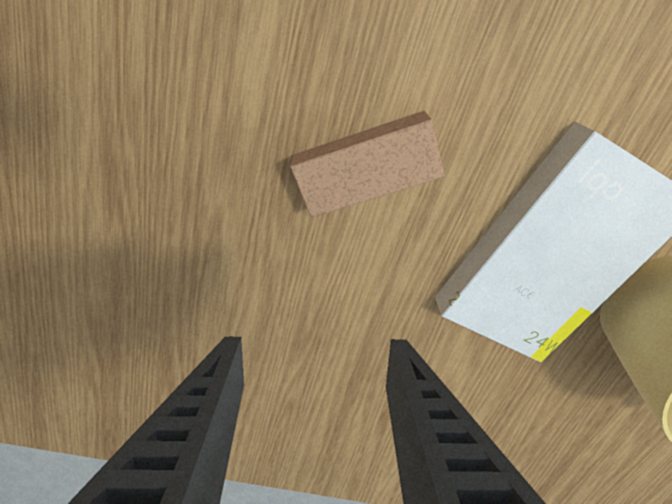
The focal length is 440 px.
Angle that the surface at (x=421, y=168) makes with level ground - 0°
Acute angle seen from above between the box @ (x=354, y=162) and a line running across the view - 19°
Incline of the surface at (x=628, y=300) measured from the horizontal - 83°
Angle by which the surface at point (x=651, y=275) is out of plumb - 7°
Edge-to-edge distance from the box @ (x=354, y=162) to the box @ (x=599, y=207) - 5 cm
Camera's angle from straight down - 30°
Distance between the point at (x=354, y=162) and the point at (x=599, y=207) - 14 cm
